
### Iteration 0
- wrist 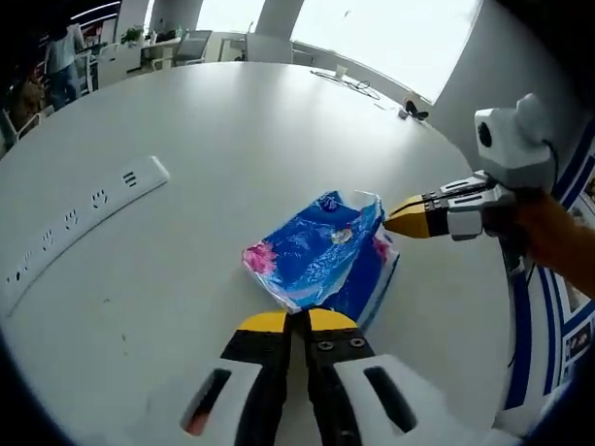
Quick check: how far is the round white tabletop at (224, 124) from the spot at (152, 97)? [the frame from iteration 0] 22.4cm
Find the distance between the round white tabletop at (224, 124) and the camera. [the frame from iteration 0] 27.0cm

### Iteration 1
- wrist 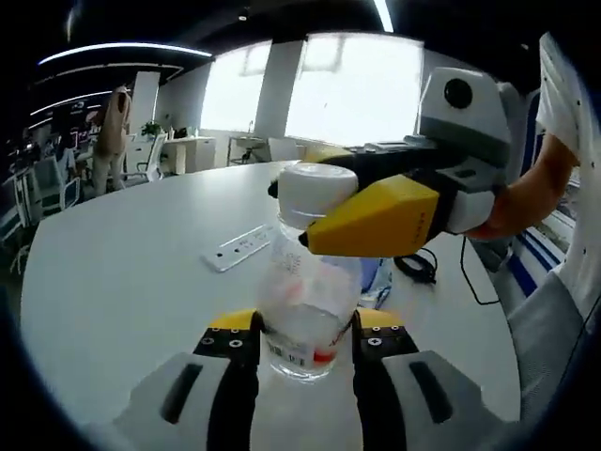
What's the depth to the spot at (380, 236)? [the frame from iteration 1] 6.2cm

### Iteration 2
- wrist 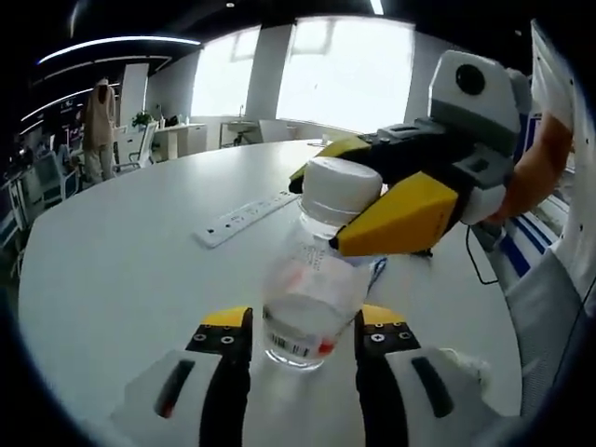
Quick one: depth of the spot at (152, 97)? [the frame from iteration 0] 28.6cm
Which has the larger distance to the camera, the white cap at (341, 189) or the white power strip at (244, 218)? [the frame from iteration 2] the white power strip
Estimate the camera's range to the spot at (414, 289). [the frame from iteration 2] 25.5cm
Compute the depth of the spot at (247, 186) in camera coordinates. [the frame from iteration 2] 49.2cm
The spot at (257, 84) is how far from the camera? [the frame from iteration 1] 269.0cm
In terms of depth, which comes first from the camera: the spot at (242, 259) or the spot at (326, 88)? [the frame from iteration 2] the spot at (242, 259)
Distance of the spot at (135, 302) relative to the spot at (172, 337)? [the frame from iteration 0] 3.7cm
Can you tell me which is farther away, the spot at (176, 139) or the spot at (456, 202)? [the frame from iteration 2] the spot at (176, 139)
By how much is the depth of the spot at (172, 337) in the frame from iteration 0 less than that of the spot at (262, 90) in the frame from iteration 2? 238.5cm
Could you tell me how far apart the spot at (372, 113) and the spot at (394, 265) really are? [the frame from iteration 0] 59.8cm
